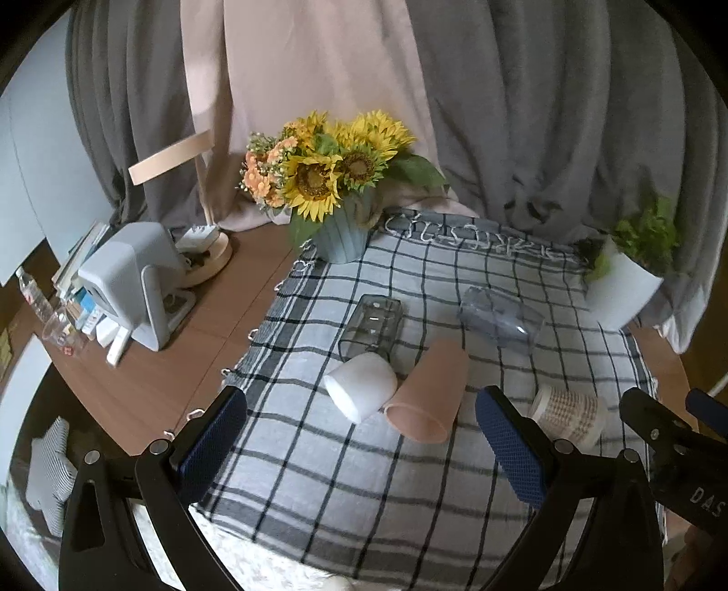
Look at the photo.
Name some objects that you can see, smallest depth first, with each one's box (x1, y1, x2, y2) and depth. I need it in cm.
white cup: [530, 385, 608, 453]; 22.5 cm
pink cup: [384, 339, 469, 443]; 24.5 cm
white cup: [322, 352, 398, 424]; 27.7 cm
sunflower bouquet: [239, 110, 445, 245]; 30.9 cm
white fan heater: [78, 222, 195, 355]; 31.0 cm
clear gray plastic container: [338, 295, 403, 361]; 34.0 cm
clear gray plastic container: [459, 287, 545, 355]; 40.4 cm
gray metal vase: [312, 188, 374, 264]; 46.4 cm
wooden desk lamp: [129, 130, 232, 288]; 52.5 cm

